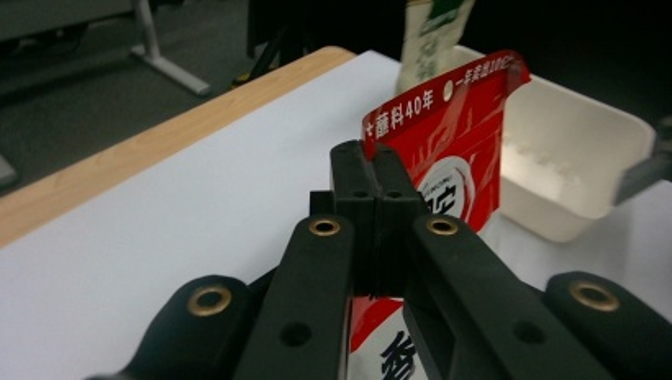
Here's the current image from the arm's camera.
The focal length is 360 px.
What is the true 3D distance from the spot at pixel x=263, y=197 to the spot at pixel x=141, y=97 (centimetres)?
About 144.3 centimetres.
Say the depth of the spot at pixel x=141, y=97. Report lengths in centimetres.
About 150.2 centimetres.
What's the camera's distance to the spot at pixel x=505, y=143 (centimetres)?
About 44.7 centimetres.
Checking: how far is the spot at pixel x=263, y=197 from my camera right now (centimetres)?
About 34.2 centimetres.
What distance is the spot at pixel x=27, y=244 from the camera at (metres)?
About 0.273 metres.
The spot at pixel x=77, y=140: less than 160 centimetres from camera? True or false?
True.
